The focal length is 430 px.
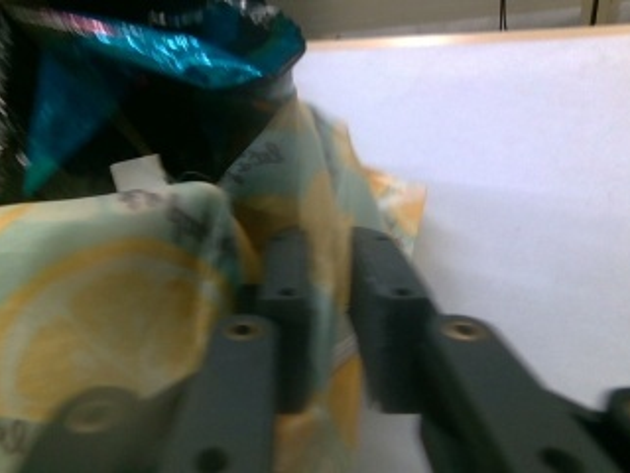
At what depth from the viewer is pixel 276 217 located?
0.368 feet

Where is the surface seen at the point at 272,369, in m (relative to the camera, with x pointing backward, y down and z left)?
(-0.063, 0.020, 0.006)

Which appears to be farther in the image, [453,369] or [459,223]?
[459,223]

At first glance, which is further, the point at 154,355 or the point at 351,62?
the point at 351,62

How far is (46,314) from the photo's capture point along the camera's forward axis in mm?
76

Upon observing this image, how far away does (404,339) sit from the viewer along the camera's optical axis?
0.257ft

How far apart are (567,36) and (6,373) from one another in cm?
39.7

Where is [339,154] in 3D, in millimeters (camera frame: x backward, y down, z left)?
(-136, -26, -8)

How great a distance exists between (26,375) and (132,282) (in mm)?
25

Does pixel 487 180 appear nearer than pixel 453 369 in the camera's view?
No

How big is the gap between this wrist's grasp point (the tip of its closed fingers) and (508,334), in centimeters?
10.5

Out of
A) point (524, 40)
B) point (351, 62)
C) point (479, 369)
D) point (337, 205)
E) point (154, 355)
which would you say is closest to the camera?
point (479, 369)

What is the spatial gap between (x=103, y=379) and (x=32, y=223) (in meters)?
0.032

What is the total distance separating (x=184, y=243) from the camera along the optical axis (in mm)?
86

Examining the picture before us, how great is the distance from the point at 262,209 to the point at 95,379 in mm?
55

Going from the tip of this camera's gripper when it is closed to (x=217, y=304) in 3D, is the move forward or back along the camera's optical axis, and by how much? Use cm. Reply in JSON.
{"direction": "back", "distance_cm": 2.7}

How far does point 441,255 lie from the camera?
21.6 centimetres

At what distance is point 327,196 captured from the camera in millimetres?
116

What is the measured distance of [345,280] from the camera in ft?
0.318

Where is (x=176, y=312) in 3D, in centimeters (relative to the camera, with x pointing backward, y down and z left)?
(-8.6, 1.5, 2.8)

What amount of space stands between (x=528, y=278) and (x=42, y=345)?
0.186m

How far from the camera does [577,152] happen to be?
237 mm

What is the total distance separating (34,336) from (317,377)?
2.09 inches

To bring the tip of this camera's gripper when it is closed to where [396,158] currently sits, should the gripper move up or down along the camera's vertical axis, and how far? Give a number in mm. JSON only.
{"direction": "up", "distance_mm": 59}

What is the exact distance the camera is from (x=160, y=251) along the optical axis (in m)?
0.084

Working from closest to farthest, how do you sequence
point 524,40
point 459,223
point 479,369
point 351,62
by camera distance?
point 479,369 < point 459,223 < point 524,40 < point 351,62

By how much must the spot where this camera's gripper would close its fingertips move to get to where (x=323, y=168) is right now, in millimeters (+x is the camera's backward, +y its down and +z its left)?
(-6, -27, -1)
